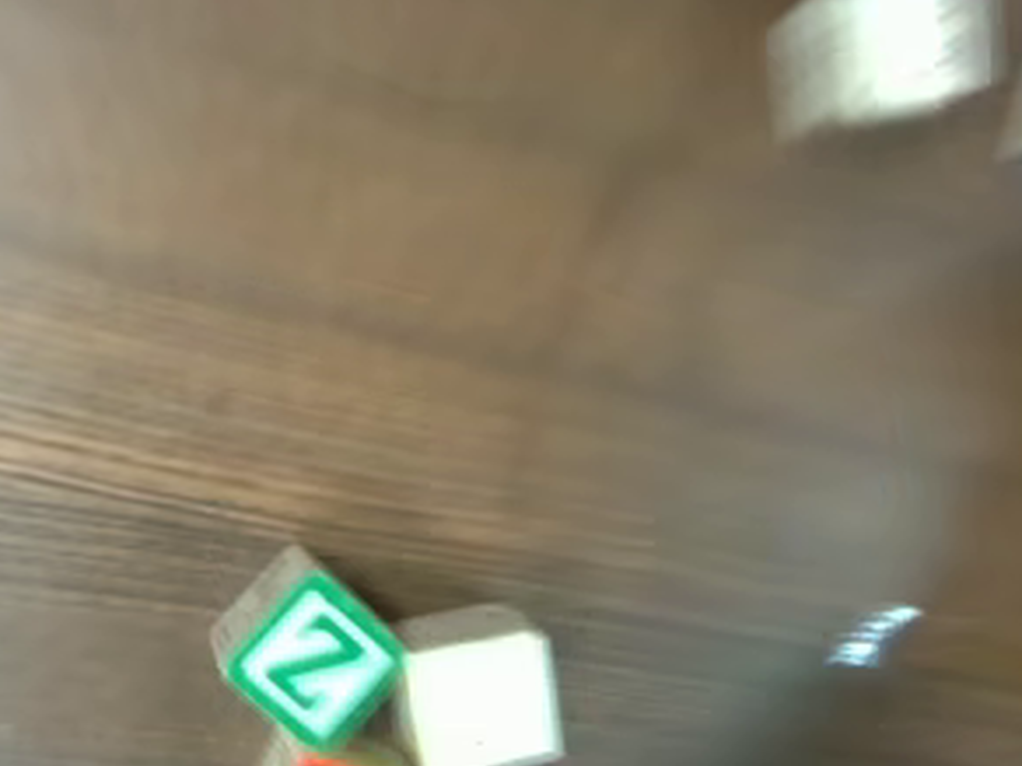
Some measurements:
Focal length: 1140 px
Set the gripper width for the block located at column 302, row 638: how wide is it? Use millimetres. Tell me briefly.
The block located at column 302, row 638 is roughly 36 millimetres across.

